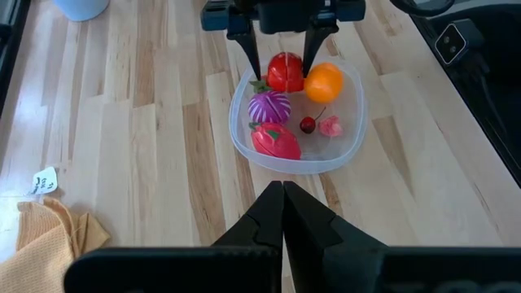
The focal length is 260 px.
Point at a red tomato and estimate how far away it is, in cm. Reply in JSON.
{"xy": [285, 80], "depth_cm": 35.7}
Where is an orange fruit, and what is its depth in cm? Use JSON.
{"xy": [324, 80], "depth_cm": 35.2}
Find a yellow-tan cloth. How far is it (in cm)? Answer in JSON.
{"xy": [59, 235], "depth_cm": 34.1}
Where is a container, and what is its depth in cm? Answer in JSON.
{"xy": [328, 151], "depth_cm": 35.8}
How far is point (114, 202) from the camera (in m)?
0.363
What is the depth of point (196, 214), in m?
0.345
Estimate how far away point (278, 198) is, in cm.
8.6
